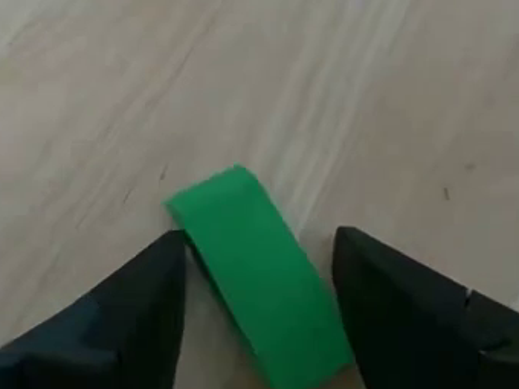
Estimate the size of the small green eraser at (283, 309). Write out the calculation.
True size: about 4.8 cm
Opposite edges: (209, 179), (325, 382)
Size in pixels = sqrt((325 - 209)^2 + (382 - 179)^2) = 234 px
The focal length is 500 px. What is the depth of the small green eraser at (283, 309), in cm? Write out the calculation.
Depth = focal length * true size / size in pixels = 500 * 4.8 / 234 = 10.3 cm
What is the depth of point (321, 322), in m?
0.10
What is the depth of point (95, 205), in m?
0.12
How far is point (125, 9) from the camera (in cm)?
13.5
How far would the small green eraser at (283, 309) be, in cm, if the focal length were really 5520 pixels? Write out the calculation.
Depth = focal length * true size / size in pixels = 5520 * 4.8 / 234 = 113.2 cm
